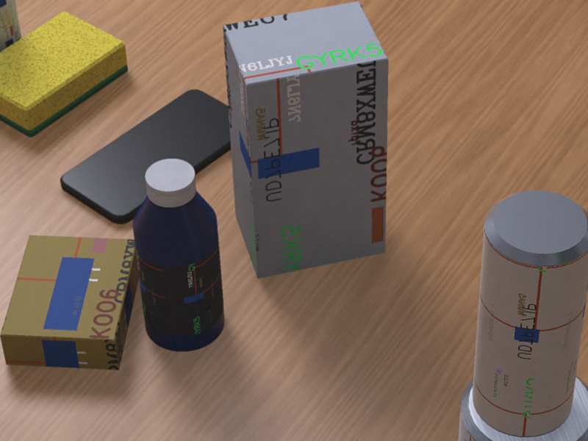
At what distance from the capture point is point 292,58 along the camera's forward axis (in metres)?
1.03

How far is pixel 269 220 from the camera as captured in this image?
3.586 ft

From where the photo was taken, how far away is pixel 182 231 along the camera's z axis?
1016 millimetres

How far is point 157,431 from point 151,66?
1.210 ft

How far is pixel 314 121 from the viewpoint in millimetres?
1047

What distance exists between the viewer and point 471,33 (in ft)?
4.34

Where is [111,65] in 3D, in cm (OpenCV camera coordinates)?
(-13.9, -11.9, 127.7)

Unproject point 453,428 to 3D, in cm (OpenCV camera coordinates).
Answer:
(9.8, 12.8, 102.8)

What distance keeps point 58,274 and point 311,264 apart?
0.17 meters

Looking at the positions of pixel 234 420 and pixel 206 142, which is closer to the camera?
pixel 234 420

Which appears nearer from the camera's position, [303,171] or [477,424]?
[477,424]

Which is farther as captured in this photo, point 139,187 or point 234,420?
point 139,187

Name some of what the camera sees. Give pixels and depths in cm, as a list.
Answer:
- sponge (56, 71): 125.3 cm
- box (308, 137): 105.4 cm

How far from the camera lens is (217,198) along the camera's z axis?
118.7 centimetres

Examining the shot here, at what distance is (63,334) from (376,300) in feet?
0.68

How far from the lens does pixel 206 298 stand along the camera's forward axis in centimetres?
105.6

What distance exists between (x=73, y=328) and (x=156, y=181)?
0.392 feet

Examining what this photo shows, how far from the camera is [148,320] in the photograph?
1.08m
